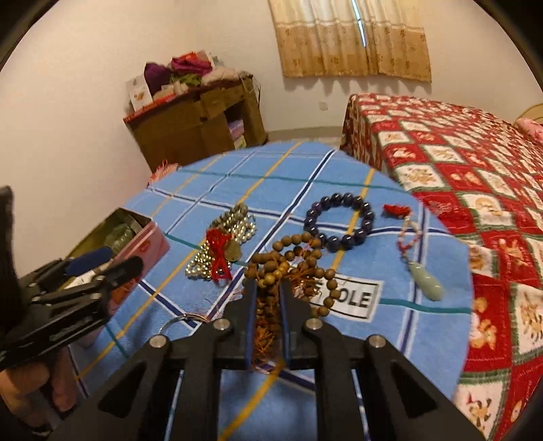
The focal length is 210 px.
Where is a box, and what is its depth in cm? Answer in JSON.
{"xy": [148, 244], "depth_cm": 23.0}
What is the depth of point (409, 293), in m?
0.131
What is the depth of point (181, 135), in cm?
111.9
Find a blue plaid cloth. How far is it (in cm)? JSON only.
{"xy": [281, 178], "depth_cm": 31.2}
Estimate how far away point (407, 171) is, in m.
0.289
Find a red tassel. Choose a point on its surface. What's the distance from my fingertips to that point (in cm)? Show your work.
Where the fingertips would meet: at (266, 289), depth ≈ 12.9 cm
Red tassel: at (217, 239), depth ≈ 20.9 cm
Ahead = object depth - fingertip depth = 20.9 - 12.9 = 8.0 cm
Right of the fingertips ≈ -4.9 cm
Down from the fingertips ≈ -2.8 cm
Total distance = sqrt(ahead^2 + right^2 + down^2) = sqrt(8.0^2 + (-4.9)^2 + (-2.8)^2) = 9.8 cm
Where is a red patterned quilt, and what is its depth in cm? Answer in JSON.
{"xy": [396, 133], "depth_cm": 40.2}
